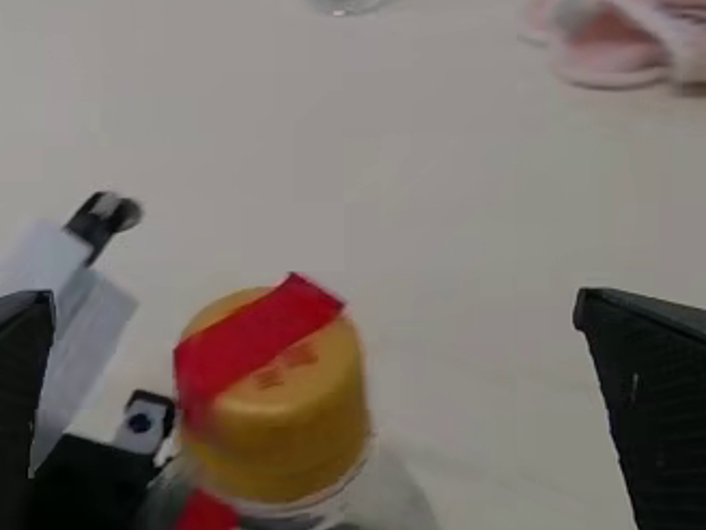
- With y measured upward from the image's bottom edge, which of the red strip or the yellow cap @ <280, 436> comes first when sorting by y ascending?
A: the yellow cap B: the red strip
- A
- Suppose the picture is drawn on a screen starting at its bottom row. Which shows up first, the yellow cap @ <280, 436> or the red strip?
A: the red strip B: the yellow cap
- B
